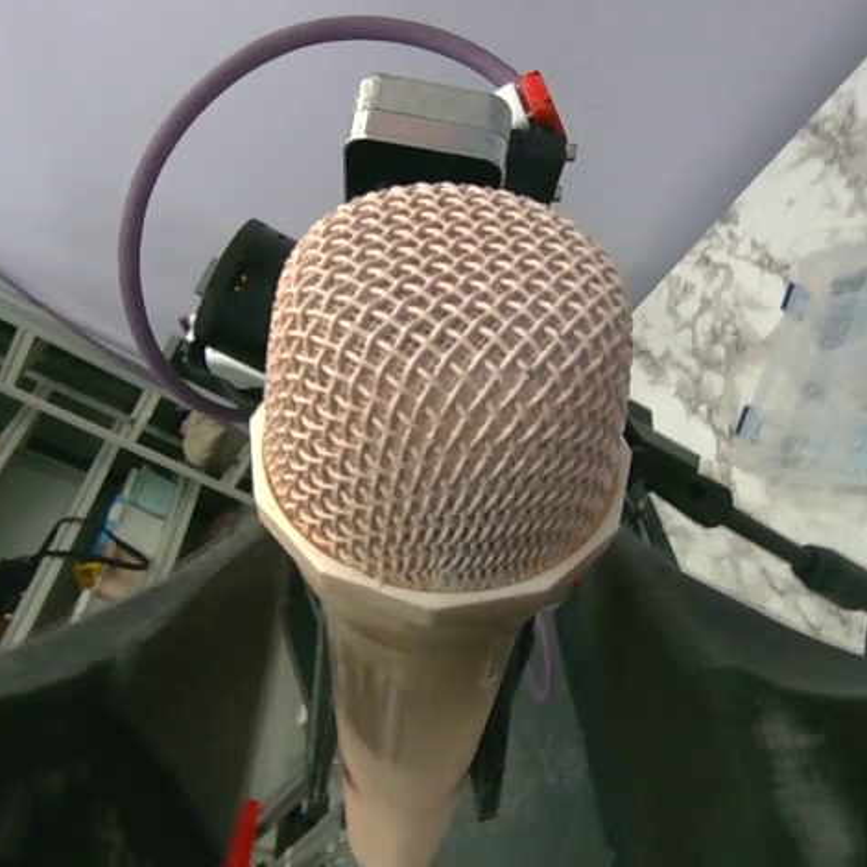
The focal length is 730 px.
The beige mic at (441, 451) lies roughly 0.071 m from the fingertips.
